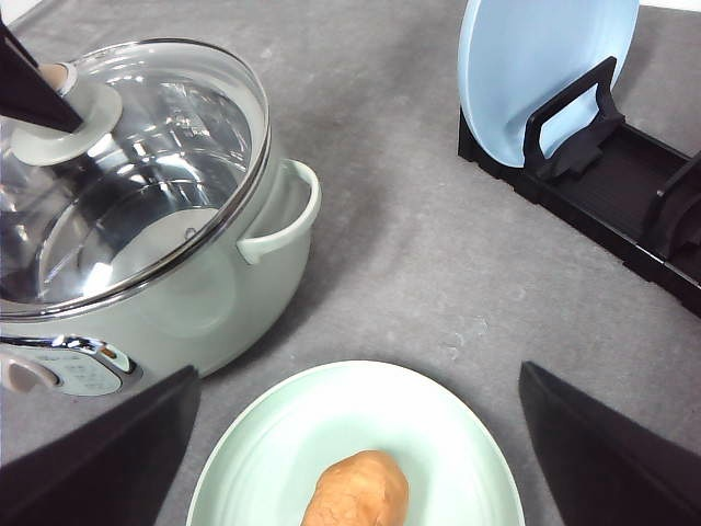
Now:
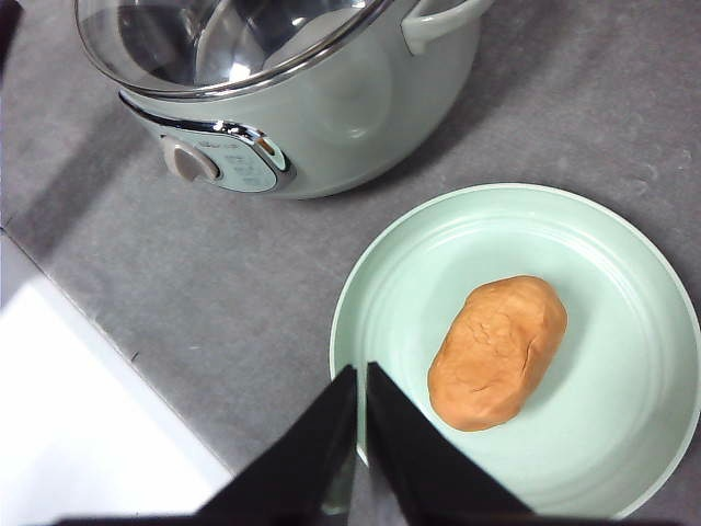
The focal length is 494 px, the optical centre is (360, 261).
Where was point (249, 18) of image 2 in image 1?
[96, 221]
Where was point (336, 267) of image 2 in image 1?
[190, 462]
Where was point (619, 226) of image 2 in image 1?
[439, 392]
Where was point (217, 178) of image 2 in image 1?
[56, 385]
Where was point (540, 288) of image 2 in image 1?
[380, 463]
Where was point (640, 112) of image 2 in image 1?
[444, 290]
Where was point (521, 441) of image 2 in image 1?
out of view
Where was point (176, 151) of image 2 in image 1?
[11, 366]
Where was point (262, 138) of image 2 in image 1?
[104, 346]
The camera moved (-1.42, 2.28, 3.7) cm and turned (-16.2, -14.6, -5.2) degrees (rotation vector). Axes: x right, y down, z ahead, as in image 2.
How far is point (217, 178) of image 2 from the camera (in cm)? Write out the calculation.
Same point in image 1: (56, 385)
Lens distortion: small
With the camera's turn undone = (56, 385) rotated by (16.2, 14.6, 5.2) degrees = (211, 218)
Parallax in y = 218 - 178 = 40 px
Pixels from centre = 218 - 261 = -43 px
Depth = (focal length * move down - pixels from centre * move ahead) / parallax = (494 * 2.28 - (-43) * 3.7) / 40 = (1126.32 - (-159.1)) / 40 = 1285.42 / 40 = 32.1 cm
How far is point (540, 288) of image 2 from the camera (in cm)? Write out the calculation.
Same point in image 1: (380, 463)
Lens distortion: small
With the camera's turn undone = (380, 463) rotated by (16.2, 14.6, 5.2) degrees = (493, 324)
Parallax in x = 493 - 540 = -47 px
Pixels from centre = 493 - 360 = 133 px
Depth = (focal length * move right - pixels from centre * move ahead) / parallax = (494 * (-1.42) - 133 * 3.7) / (-47) = (-701.48 - 492.1) / (-47) = -1193.58 / (-47) = 25.4 cm
